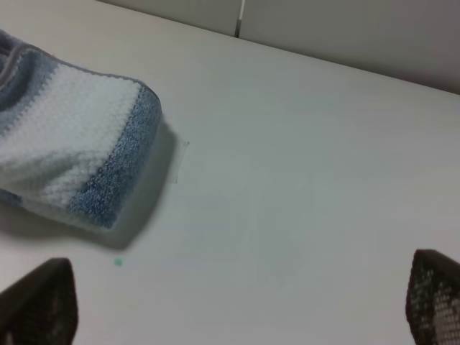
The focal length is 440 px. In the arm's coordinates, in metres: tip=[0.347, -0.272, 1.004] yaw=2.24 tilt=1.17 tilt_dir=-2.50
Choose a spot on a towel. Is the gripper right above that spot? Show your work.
Towel: at (65, 159)
Going straight down, the gripper lands: below the picture
Error right in the picture ≈ -0.125 m
Error up in the picture ≈ 0.216 m
Picture right, in the arm's axes = (cos(yaw), sin(yaw)) = (cos(2.24), sin(2.24)) = (-0.620, 0.784)
Picture up, in the arm's axes = (-sin(yaw), cos(yaw)) = (-0.784, -0.620)
Move = error right × picture right + error up × picture up = -0.125 × (-0.620, 0.784) + 0.216 × (-0.784, -0.620) = (-0.092, -0.232) m
Goal = tip + move = (0.347, -0.272) + (-0.092, -0.232) = (0.255, -0.504) m
Distance to move = √((-0.092)² + (-0.232)²) = 0.250 m
Lined up (within 0.02 m)? 0.250 ≥ 0.02, so no
